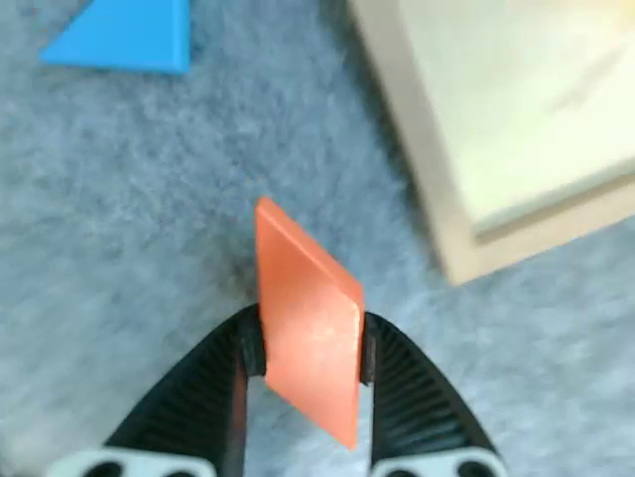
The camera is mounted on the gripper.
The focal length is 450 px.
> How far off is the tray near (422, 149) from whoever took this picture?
123 mm
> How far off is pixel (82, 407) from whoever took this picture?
163 mm
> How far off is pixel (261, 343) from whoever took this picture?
123 mm
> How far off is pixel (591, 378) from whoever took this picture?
163 mm
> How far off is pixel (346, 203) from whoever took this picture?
137 mm
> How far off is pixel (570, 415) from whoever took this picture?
169 mm
